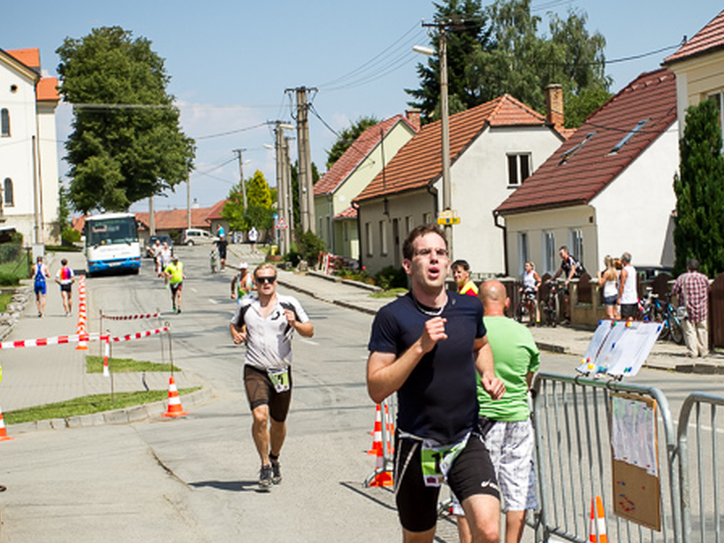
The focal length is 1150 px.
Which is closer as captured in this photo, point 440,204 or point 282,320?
point 282,320

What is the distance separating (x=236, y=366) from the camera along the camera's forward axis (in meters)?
24.2

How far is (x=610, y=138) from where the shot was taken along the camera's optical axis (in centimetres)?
3756

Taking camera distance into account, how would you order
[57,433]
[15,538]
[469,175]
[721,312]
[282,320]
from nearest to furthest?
[15,538] → [282,320] → [57,433] → [721,312] → [469,175]

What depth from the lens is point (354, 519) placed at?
907 centimetres

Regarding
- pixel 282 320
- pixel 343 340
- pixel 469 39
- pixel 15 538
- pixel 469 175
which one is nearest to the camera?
pixel 15 538

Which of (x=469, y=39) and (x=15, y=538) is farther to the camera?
(x=469, y=39)

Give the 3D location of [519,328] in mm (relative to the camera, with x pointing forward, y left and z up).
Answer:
(7375, -1020, -371)

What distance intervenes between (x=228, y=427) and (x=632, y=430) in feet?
31.0

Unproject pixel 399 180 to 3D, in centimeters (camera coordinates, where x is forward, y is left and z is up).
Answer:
(5597, -186, 444)

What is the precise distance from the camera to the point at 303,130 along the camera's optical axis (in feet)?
204

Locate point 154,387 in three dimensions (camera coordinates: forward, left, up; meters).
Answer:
(20.00, 3.58, -2.00)

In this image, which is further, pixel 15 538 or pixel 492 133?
pixel 492 133

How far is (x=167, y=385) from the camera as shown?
66.8ft

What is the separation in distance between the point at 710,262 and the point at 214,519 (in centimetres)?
1714

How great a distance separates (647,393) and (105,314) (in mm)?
35883

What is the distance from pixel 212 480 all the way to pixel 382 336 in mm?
6339

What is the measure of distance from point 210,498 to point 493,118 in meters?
41.5

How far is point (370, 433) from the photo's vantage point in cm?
1371

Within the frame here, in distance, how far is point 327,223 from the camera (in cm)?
7835

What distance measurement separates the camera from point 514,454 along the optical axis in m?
6.92

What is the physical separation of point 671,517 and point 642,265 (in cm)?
2670

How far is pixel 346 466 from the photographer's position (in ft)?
38.2
